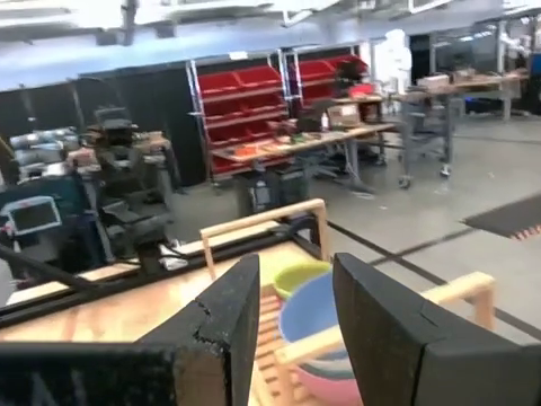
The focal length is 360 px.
State the lateral offset of the blue bowl at x=309, y=316 with respect to the gripper tips.
=> 5.7 cm right
Advance the TCP 40 cm along its approach direction: would it remain short of the blue bowl at x=309, y=316? Yes or no?
=> no
